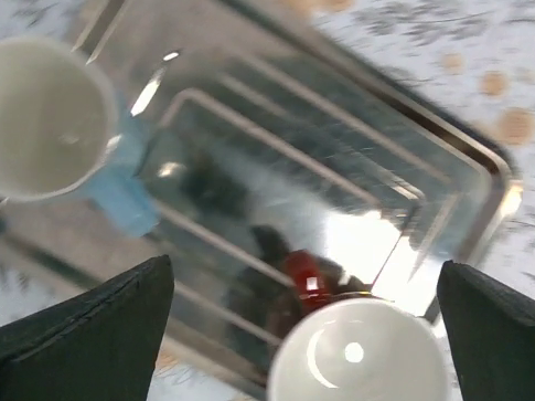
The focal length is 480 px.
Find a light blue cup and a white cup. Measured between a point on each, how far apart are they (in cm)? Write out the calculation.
Light blue cup: at (36, 104), depth ≈ 26.2 cm
White cup: at (357, 375), depth ≈ 34.3 cm
Offset across the image ≈ 25.7 cm
Depth offset = 34.3 - 26.2 = 8.1 cm
Distance = sqrt(offset across the image^2 + depth offset^2) = sqrt(25.7^2 + 8.1^2) = 26.9 cm
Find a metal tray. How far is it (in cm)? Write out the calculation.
Pixel: (306, 159)
Opposite edges: (167, 327), (336, 47)
Size in pixels = sqrt((336 - 167)^2 + (327 - 47)^2) = 327 px
True size ≈ 24.5 cm
Distance = focal length * true size / size in pixels = 480 * 24.5 / 327 = 36.0 cm
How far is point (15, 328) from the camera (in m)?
0.09
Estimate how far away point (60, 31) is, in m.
0.34
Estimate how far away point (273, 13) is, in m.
0.36
